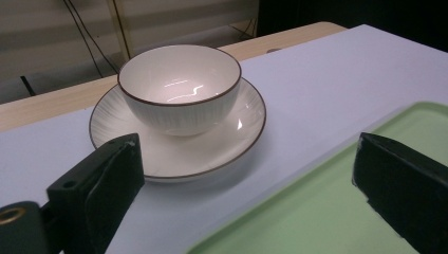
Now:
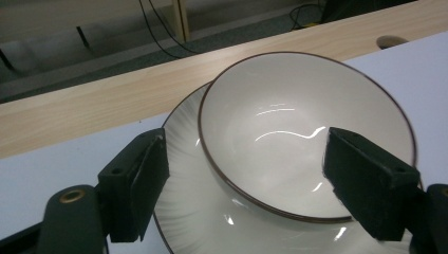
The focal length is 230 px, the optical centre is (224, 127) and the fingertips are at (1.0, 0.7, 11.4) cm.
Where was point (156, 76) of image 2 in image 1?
[102, 85]
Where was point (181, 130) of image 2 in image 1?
[114, 103]
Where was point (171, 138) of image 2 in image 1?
[108, 108]
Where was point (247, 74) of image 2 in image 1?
[152, 60]
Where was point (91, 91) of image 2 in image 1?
[42, 100]
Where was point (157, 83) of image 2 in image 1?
[101, 89]
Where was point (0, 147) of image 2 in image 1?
out of view
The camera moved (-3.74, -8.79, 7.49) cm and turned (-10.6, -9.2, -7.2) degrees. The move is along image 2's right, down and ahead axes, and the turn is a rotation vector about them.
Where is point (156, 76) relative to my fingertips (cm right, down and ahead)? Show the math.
Match in image 1: (102, 85)
Lens distortion: small
Corrected for the turn = (102, 85) rotated by (10.6, 9.2, 7.2) degrees = (149, 31)
Parallax in y = 31 - 76 = -45 px
Pixels from centre = 31 - 127 = -96 px
Depth = (focal length * move down - pixels from centre * move ahead) / parallax = (230 * (-8.79) - (-96) * 7.49) / (-45) = (-2021.7 - (-719.04)) / (-45) = -1302.66 / (-45) = 28.9 cm
Right of the camera = (x - centre x) * depth / focal length = (156 - 224) * 28.9 / 230 = -8.5 cm
Down from the camera = (y - centre y) * depth / focal length = (76 - 127) * 28.9 / 230 = -6.4 cm
From the fingertips = (right, down, depth) - fingertips = (-8.5, -6.4, 28.9) - (1.0, 0.7, 11.4) = (-9.5, -7.1, 17.5) cm
Would the fingertips close on that exact spot? no
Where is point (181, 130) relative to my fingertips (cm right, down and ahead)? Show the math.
Match in image 1: (114, 103)
Lens distortion: small
Corrected for the turn = (114, 103) rotated by (10.6, 9.2, 7.2) degrees = (159, 50)
Parallax in y = 50 - 130 = -80 px
Pixels from centre = 50 - 127 = -77 px
Depth = (focal length * move down - pixels from centre * move ahead) / parallax = (230 * (-8.79) - (-77) * 7.49) / (-80) = (-2021.7 - (-576.73)) / (-80) = -1444.97 / (-80) = 18.1 cm
Right of the camera = (x - centre x) * depth / focal length = (181 - 224) * 18.1 / 230 = -3.4 cm
Down from the camera = (y - centre y) * depth / focal length = (130 - 127) * 18.1 / 230 = 0.2 cm
From the fingertips = (right, down, depth) - fingertips = (-3.4, 0.2, 18.1) - (1.0, 0.7, 11.4) = (-4.4, -0.5, 6.7) cm
Would the fingertips close on that exact spot? no
